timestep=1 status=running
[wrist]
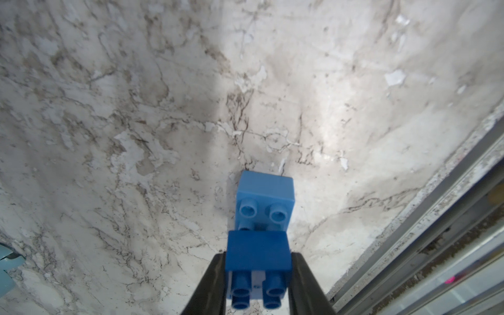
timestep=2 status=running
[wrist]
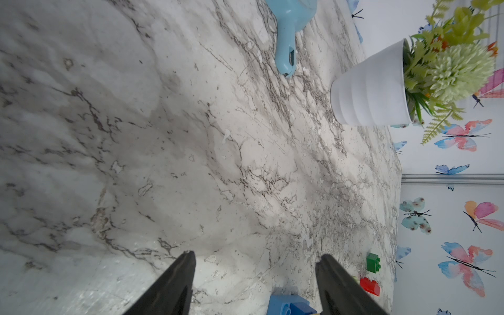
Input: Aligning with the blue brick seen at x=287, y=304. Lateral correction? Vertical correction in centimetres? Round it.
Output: 4 cm right, 15 cm down.
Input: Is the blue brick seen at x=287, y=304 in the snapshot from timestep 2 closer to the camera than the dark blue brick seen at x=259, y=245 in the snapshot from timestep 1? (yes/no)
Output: No.
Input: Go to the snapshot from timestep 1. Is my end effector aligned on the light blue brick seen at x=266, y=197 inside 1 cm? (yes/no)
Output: No.
